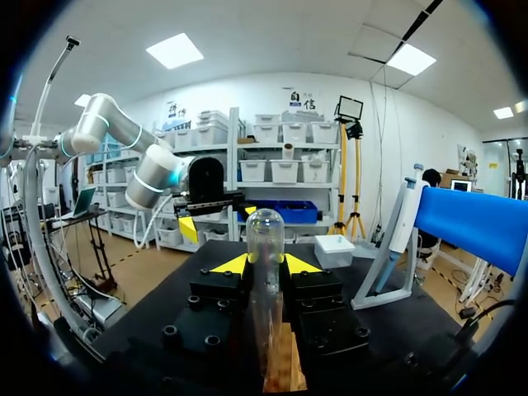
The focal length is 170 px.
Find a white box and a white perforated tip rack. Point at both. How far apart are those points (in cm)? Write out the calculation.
White box: pixel (253, 168), depth ~ 185.5 cm
White perforated tip rack: pixel (332, 243), depth ~ 51.0 cm
Difference across the image ~ 55.1 cm
Depth difference = 185.5 - 51.0 = 134.5 cm
Straight-line distance = sqrt(difference across the image**2 + depth difference**2) = sqrt(55.1**2 + 134.5**2) = 145.3 cm
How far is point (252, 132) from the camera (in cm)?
230.8
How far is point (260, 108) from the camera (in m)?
2.278
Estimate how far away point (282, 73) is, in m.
2.199
